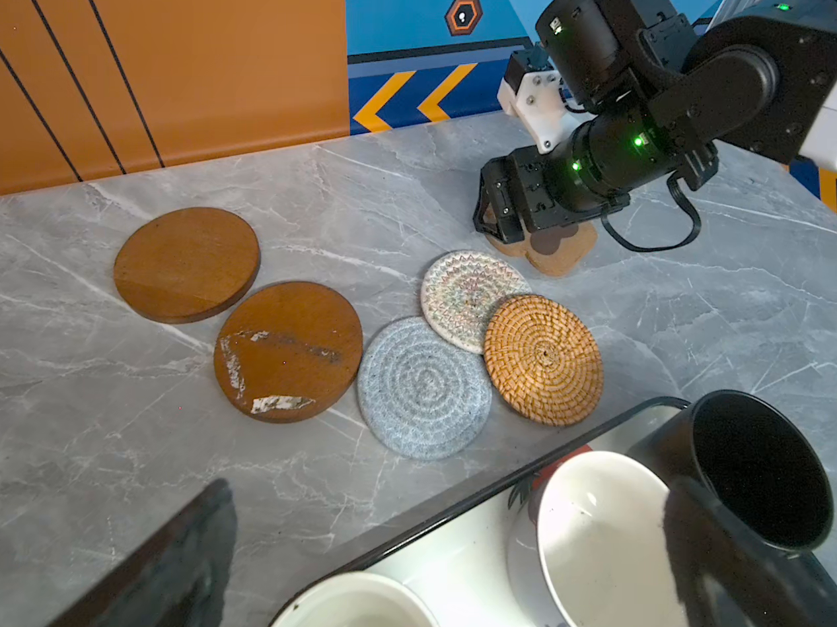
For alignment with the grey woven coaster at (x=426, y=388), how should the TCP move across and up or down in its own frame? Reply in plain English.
In gripper coordinates, pointing the fingers straight at the grey woven coaster at (x=426, y=388) calls for a shift of 1.8 cm left and 15.8 cm down.
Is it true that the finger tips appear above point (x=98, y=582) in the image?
Yes.
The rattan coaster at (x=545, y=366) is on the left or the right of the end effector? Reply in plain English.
In this image, the rattan coaster at (x=545, y=366) sits on the gripper's right.
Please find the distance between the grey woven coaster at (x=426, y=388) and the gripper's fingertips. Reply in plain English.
The straight-line distance between the gripper tips and the grey woven coaster at (x=426, y=388) is 26.2 cm.
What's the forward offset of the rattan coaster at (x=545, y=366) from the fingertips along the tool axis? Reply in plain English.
The forward distance from the fingertips along the approach axis to the rattan coaster at (x=545, y=366) is 22.9 cm.
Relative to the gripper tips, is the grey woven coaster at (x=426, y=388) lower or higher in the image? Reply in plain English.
In the image, the grey woven coaster at (x=426, y=388) appears higher than the gripper tips.
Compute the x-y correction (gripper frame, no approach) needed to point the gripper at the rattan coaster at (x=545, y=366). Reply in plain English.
The alignment correction needed for the rattan coaster at (x=545, y=366) in the tool frame is 8.1 cm right and 15.8 cm down.
